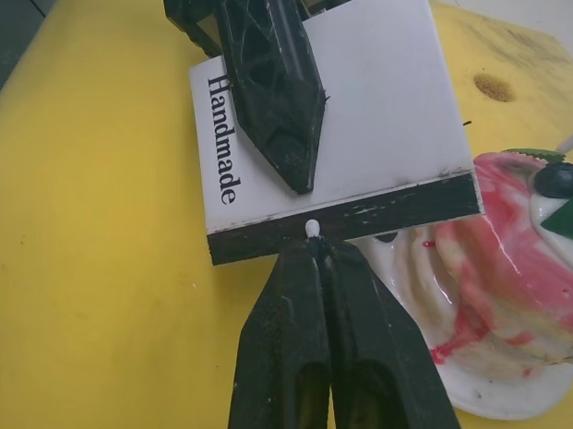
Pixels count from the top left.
[request] Where along the depth axis is the surface at (208, 198), counting from the camera? No need to be exact.
[reply] around 12 centimetres
[request] Where along the depth axis is the surface at (548, 264), counting from the camera? No need to be exact.
[reply] around 12 centimetres
[request] Where along the depth axis is the surface at (237, 179), counting from the camera? No need to be exact.
[reply] around 12 centimetres
